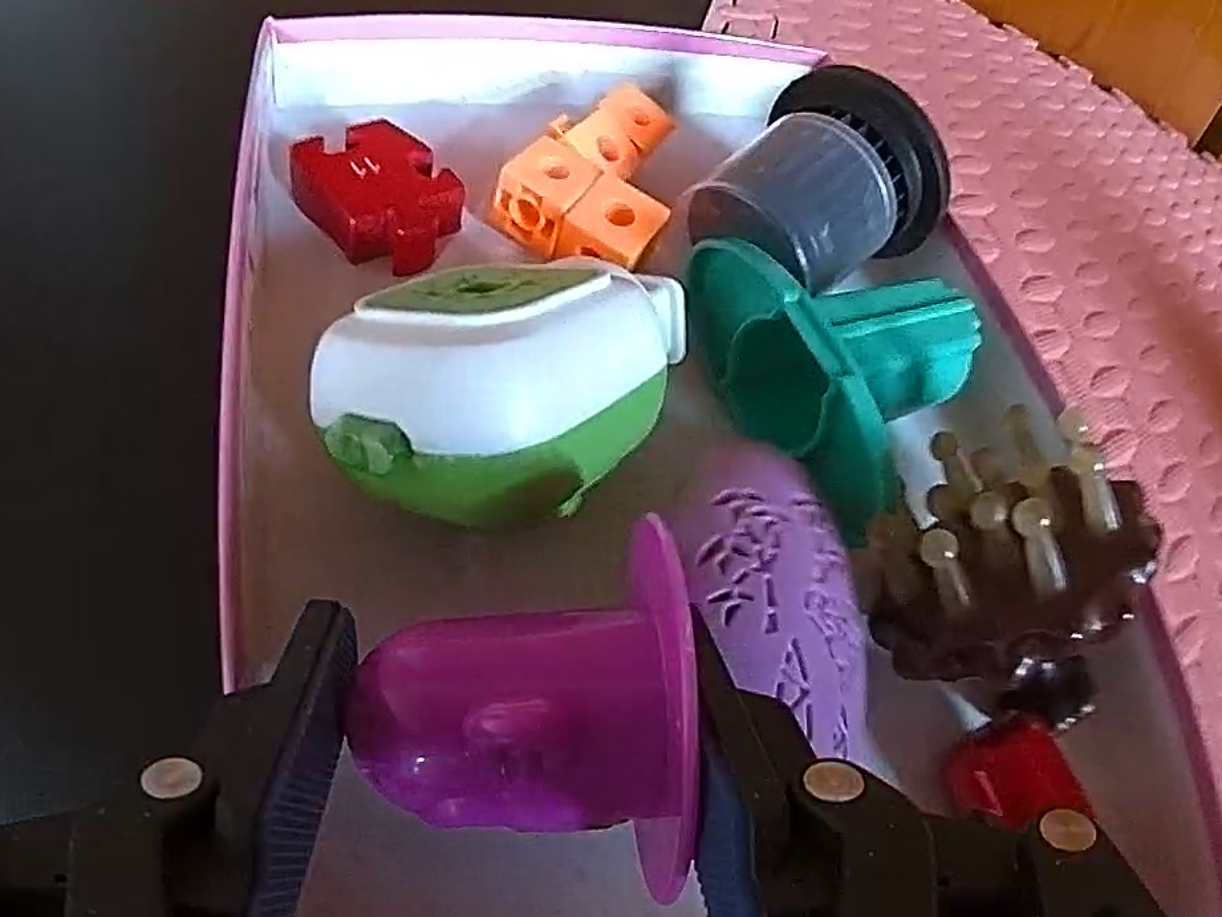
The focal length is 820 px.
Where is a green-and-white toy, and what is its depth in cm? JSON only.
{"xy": [471, 394], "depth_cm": 12.0}
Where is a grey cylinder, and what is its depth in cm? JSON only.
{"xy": [810, 190], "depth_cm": 17.7}
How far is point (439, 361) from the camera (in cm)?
12.2
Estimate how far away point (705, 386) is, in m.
0.189
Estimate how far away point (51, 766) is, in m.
0.146
